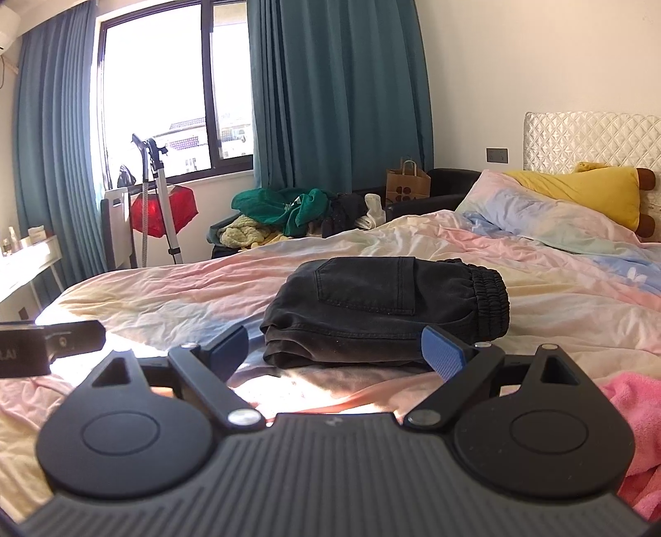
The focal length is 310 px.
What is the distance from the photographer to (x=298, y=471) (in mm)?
43

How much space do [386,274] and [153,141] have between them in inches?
45.54

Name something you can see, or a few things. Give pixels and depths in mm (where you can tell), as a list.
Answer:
- folded black trousers (384,306): 437 mm
- pink towel (632,417)

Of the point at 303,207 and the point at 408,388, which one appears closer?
the point at 408,388

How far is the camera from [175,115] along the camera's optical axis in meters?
1.786

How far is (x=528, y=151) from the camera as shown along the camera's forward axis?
1.237m

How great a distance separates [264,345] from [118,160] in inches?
82.97

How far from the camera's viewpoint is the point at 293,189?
74.39 inches

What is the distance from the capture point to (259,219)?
1710mm

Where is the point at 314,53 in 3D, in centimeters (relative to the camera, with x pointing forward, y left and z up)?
(171.9, 14.3, 134.4)

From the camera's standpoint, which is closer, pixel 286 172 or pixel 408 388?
pixel 408 388

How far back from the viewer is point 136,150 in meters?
1.779

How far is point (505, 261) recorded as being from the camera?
28.22 inches

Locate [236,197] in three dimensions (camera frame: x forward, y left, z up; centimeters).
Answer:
(174.5, 59.2, 34.8)

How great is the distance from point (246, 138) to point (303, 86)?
20.42 inches

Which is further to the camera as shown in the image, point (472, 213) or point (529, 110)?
point (529, 110)

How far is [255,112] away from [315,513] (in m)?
1.966

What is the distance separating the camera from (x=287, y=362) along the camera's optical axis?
421 mm
